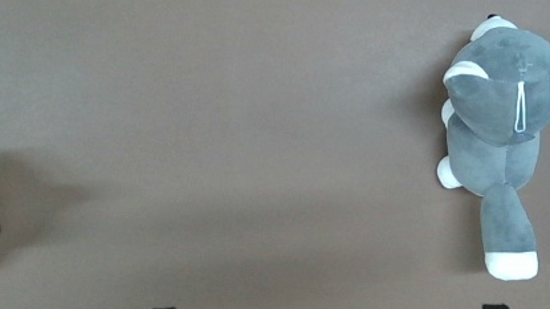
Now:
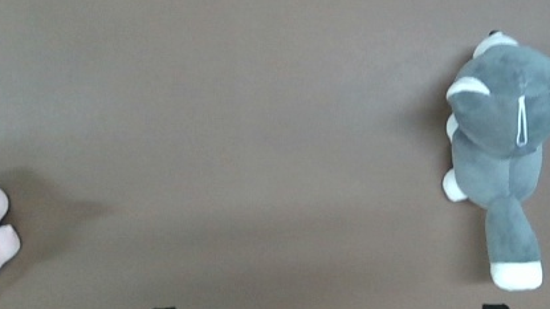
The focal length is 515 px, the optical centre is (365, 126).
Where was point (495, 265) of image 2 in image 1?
[489, 255]
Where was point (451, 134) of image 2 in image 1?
[446, 120]
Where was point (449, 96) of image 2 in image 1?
[446, 79]
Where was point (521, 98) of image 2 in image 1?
[520, 83]
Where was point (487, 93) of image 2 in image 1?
[485, 77]
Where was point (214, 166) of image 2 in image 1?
[201, 150]
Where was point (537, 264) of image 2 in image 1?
[532, 254]
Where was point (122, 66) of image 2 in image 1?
[106, 46]
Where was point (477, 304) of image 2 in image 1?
[474, 297]
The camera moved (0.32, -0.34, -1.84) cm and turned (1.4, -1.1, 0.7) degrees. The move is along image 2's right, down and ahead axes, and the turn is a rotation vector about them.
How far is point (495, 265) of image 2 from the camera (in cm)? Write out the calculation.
Match in image 1: (489, 255)
Lens distortion: small
With the camera's turn undone = (489, 255) rotated by (-1.4, 1.1, -0.7) degrees = (502, 268)
Disparity in x = 502 - 495 = 7 px, too small to triangulate
Depth ≈ 53.8 cm
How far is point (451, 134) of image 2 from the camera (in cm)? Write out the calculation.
Match in image 1: (446, 120)
Lens distortion: small
With the camera's turn undone = (446, 120) rotated by (-1.4, 1.1, -0.7) degrees = (456, 132)
Disparity in x = 456 - 451 = 5 px, too small to triangulate
Depth ≈ 61.2 cm
